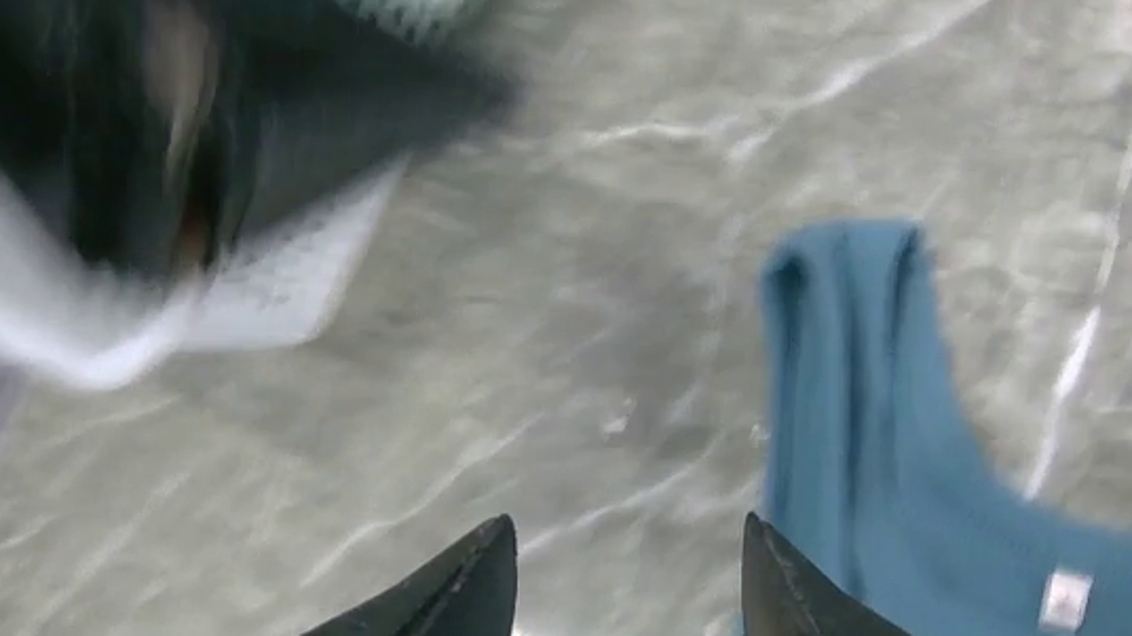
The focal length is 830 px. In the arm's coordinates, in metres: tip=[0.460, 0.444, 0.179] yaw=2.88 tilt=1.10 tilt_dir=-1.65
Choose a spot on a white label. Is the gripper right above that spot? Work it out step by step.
White label: at (1067, 588)
Going straight down, the gripper lands at: (797, 569)
Gap right in the picture: about 0.086 m
Gap up in the picture: about -0.007 m
Picture right, in the arm's axes = (cos(yaw), sin(yaw)) = (cos(2.88), sin(2.88)) = (-0.966, 0.259)
Picture up, in the arm's axes = (-sin(yaw), cos(yaw)) = (-0.259, -0.966)
Move = gap right * picture right + gap up * picture up = 0.086 * (-0.966, 0.259) + (-0.007) * (-0.259, -0.966) = (-0.081, 0.029) m
Target = tip + move = (0.460, 0.444) + (-0.081, 0.029) = (0.379, 0.473) m
Length of the move = sqrt((-0.081)^2 + 0.029^2) = 0.086 m
Lined up (within 0.02 m)? 0.086 >= 0.02, so no
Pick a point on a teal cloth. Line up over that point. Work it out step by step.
Teal cloth: at (883, 491)
Going straight down, the gripper lands at: (797, 569)
Gap right in the picture: about 0.032 m
Gap up in the picture: about 0.025 m
Picture right, in the arm's axes = (cos(yaw), sin(yaw)) = (cos(2.88), sin(2.88)) = (-0.966, 0.259)
Picture up, in the arm's axes = (-sin(yaw), cos(yaw)) = (-0.259, -0.966)
Move = gap right * picture right + gap up * picture up = 0.032 * (-0.966, 0.259) + 0.025 * (-0.259, -0.966) = (-0.037, -0.016) m
Target = tip + move = (0.460, 0.444) + (-0.037, -0.016) = (0.423, 0.428) m
Length of the move = sqrt((-0.037)^2 + (-0.016)^2) = 0.040 m
Lined up before the move (within 0.02 m)? 0.040 >= 0.02, so no
